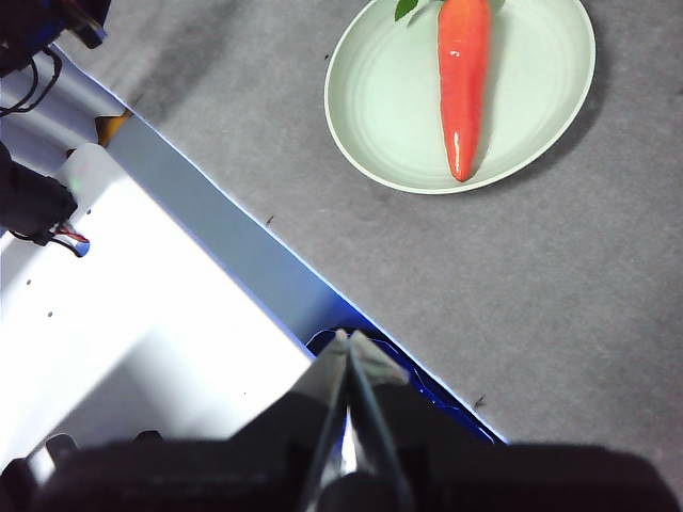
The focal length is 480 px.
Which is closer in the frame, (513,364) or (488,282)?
(513,364)

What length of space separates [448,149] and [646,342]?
177mm

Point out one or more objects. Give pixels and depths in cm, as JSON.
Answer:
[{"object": "plate", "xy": [534, 96], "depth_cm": 35.5}, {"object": "carrot", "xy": [462, 76], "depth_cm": 34.6}]

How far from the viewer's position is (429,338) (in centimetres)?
33.8

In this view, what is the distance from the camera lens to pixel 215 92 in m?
0.47

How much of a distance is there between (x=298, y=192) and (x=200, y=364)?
0.17m

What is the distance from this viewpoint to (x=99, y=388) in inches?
16.75

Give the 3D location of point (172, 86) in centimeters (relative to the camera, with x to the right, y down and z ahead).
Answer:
(-18.1, -17.1, 49.4)

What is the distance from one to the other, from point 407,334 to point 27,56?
37.4cm

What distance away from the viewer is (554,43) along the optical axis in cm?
35.5

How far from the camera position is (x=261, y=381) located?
1.218ft

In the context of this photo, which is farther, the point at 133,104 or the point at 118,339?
the point at 133,104

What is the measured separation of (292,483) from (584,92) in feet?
1.10

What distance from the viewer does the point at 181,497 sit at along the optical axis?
0.05 m

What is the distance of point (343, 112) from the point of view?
41.1 centimetres

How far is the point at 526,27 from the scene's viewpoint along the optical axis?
37.1 centimetres

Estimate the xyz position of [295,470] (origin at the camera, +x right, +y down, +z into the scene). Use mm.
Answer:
(-7, 28, 61)

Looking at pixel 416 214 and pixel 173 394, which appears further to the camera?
pixel 173 394
